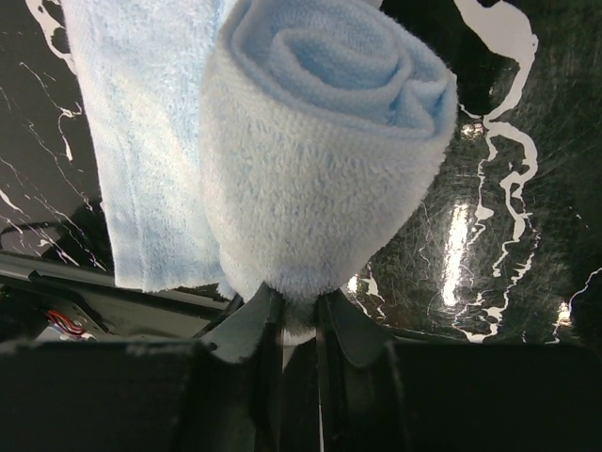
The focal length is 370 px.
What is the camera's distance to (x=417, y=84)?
9.7 centimetres

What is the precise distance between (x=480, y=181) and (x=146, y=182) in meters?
0.153

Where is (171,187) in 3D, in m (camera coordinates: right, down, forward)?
(-0.066, -0.021, 0.183)

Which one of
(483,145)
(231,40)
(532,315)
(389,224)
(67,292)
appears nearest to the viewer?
(231,40)

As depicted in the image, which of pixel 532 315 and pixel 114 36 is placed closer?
pixel 114 36

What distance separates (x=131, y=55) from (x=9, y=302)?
39.6 centimetres

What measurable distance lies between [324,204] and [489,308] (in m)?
0.138

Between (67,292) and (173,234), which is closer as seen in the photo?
(173,234)

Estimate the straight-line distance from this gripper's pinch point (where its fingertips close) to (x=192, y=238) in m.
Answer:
0.086

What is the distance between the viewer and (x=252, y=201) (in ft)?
0.351

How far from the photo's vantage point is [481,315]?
0.199 metres

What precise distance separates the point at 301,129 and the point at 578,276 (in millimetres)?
146

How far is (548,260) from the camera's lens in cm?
15.8

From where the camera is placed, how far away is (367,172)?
96 mm

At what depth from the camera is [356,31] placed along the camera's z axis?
9.7cm

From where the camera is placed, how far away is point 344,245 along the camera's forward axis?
11.2 cm

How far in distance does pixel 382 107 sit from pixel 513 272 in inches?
4.72

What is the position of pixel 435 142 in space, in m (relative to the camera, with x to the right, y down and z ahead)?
(0.034, -0.023, 0.095)

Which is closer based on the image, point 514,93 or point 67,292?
point 514,93

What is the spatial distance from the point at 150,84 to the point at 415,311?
178mm

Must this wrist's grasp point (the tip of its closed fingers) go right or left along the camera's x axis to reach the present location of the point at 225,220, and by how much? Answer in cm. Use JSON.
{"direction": "left", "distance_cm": 2.4}

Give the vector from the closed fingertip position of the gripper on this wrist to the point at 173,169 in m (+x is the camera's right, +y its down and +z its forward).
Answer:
(-0.061, -0.048, 0.025)

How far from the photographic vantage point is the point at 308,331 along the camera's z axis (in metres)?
0.133

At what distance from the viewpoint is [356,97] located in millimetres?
91

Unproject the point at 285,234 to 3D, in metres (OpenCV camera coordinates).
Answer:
(-0.006, 0.001, 0.109)

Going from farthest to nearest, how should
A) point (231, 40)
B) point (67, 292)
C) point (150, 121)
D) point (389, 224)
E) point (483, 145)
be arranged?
point (67, 292), point (150, 121), point (483, 145), point (389, 224), point (231, 40)

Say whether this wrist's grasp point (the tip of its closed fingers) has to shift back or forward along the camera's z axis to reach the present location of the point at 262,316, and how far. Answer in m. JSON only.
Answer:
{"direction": "back", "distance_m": 0.053}
